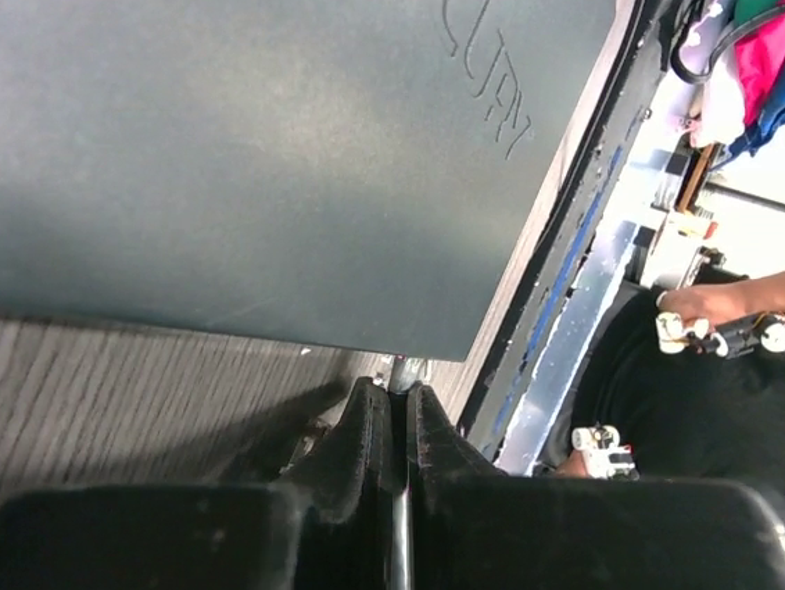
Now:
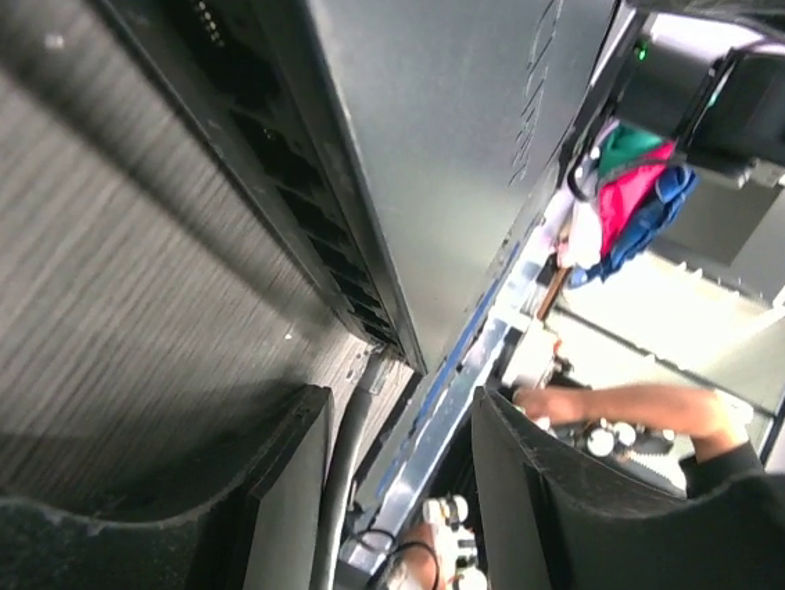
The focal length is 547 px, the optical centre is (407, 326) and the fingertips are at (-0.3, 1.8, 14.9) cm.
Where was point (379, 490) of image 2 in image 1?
[496, 427]
